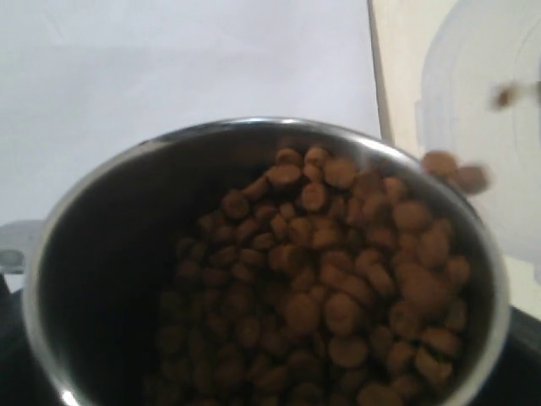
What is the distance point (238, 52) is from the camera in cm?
32.4

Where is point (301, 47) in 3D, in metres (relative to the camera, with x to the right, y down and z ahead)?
(0.027, -0.113, 0.347)

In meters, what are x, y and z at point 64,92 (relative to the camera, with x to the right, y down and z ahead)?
(-0.136, -0.061, 0.280)

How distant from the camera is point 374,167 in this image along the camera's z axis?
4.16 inches

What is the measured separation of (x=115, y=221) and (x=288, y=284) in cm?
4.5

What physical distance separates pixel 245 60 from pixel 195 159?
0.771 ft

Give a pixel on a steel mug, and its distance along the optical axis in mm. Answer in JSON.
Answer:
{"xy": [110, 178], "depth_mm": 97}

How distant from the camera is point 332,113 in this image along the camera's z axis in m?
0.366

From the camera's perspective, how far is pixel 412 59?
35.6 centimetres

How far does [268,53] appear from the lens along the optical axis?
0.335 meters

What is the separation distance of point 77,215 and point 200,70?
0.792ft

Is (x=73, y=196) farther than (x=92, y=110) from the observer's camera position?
No

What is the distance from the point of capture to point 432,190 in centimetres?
9.6

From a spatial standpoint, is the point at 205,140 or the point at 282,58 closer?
the point at 205,140

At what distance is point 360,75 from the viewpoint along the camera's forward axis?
14.81 inches

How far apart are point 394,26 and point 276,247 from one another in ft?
1.055

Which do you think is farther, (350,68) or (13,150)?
(350,68)

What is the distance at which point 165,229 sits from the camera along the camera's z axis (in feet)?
0.376
